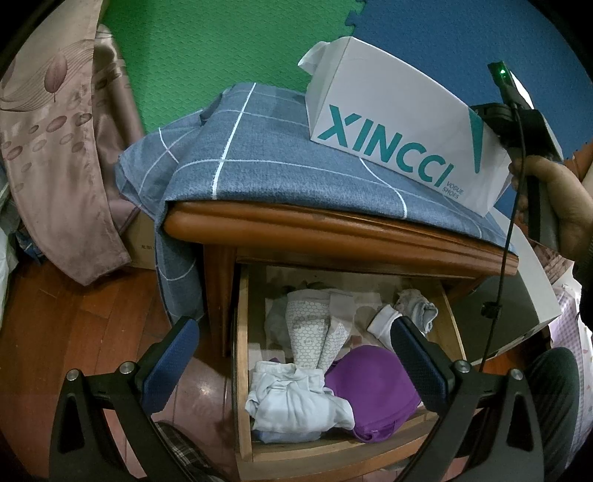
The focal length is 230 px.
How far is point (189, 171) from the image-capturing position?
0.123m

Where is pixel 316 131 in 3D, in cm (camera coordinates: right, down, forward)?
(2.1, -11.4, 19.5)

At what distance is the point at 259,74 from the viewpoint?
391mm

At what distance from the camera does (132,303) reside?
19.05 inches

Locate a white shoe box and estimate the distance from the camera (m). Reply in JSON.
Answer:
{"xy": [389, 122], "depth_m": 0.181}

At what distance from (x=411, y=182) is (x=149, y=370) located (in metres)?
0.262

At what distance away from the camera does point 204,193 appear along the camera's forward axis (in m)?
0.113

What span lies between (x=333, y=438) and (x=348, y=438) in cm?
1.9

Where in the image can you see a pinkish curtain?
(62, 148)

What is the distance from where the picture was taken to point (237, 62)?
36.3 cm

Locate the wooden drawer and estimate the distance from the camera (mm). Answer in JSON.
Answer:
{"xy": [243, 352], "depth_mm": 212}

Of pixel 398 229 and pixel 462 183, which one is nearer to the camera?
pixel 398 229

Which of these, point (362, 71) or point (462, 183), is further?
point (462, 183)

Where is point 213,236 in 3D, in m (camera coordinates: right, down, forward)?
(-0.047, -0.009, 0.126)

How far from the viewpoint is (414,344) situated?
3.15 inches

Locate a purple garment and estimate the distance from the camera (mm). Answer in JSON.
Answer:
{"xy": [370, 389], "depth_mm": 219}

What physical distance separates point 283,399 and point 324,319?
3.81 inches

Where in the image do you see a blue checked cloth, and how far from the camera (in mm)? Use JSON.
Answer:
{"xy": [278, 159], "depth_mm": 152}

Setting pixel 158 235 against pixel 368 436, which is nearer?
pixel 158 235

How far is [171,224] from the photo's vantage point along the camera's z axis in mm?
119

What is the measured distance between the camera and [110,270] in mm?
451

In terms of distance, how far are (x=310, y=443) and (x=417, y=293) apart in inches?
12.01
